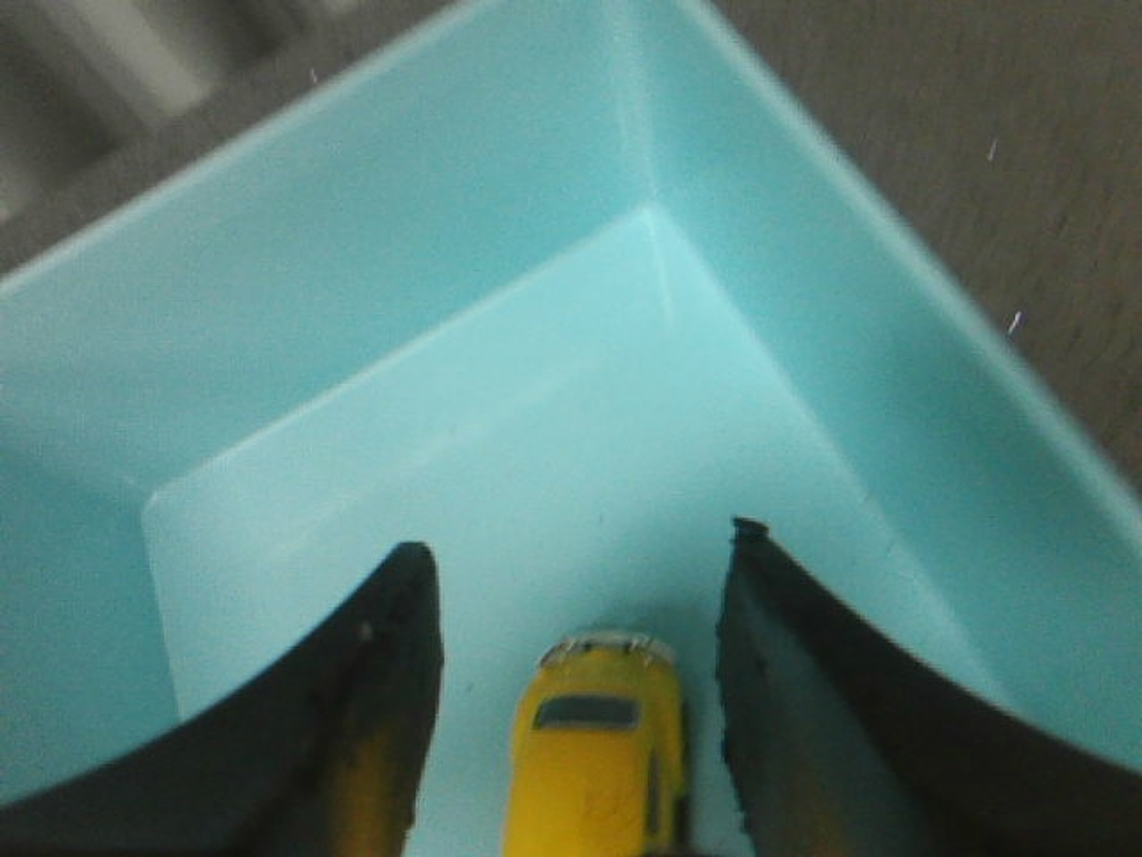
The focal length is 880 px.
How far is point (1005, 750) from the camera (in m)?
0.064
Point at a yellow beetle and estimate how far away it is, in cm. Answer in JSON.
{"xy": [600, 732], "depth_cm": 21.4}
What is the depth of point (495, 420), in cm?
29.3
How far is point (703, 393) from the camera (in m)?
0.281
